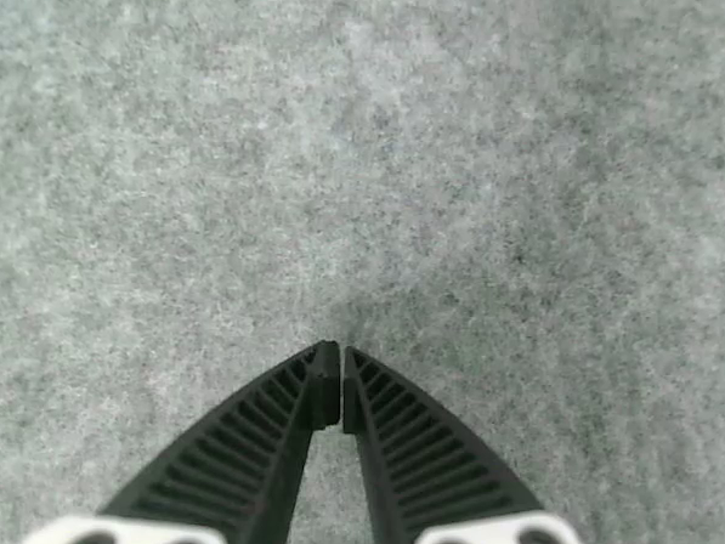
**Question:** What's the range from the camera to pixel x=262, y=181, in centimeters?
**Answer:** It's about 14 centimeters away.

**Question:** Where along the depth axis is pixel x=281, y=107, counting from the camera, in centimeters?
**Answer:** Roughly 15 centimeters.

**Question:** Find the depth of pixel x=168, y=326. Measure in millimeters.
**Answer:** Around 142 millimeters.

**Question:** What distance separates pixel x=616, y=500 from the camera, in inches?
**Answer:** 5 inches from the camera.

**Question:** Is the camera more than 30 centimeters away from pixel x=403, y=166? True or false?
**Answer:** false

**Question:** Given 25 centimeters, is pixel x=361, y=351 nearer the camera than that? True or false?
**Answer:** true

